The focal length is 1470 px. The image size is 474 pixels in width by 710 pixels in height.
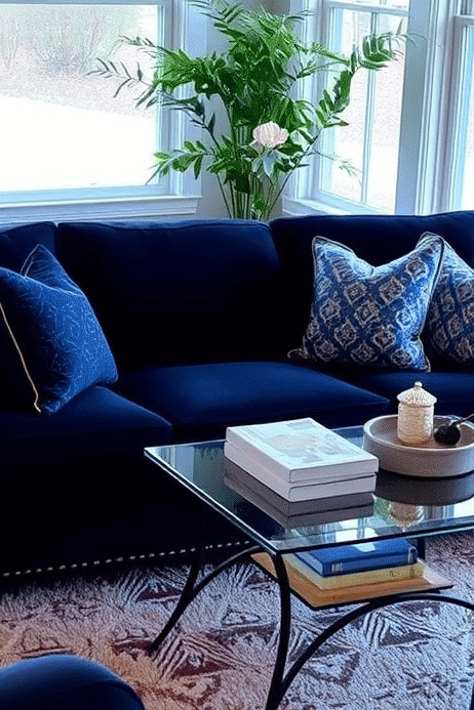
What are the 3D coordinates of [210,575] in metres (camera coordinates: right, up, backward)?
(-0.06, -0.52, -3.43)

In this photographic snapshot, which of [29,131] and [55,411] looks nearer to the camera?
[55,411]

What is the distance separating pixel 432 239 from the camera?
4.46 m

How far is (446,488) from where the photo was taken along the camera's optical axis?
10.8 feet

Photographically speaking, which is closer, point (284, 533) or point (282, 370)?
point (284, 533)

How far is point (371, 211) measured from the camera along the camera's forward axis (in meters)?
6.52

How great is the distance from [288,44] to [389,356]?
7.53ft

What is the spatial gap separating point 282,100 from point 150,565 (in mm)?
2745

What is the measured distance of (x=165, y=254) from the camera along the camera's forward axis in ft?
14.6

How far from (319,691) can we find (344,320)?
4.35 ft

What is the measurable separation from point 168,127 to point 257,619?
3.69 m

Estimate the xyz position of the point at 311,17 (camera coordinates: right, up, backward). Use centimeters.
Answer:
(34, 155, -681)

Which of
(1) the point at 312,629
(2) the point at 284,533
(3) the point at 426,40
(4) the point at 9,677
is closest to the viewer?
(4) the point at 9,677

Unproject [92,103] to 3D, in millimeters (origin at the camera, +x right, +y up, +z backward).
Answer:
(-659, 1148, -6774)

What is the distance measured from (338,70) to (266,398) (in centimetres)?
301

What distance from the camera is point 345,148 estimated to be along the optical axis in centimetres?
672

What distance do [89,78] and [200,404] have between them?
3.20 metres

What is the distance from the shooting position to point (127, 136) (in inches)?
271

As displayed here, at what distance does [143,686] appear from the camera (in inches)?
132

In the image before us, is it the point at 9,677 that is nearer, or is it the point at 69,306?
the point at 9,677

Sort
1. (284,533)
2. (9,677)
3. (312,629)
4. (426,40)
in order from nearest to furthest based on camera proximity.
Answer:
(9,677), (284,533), (312,629), (426,40)

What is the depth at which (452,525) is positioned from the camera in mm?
3079

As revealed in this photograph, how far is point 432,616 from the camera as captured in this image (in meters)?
3.79
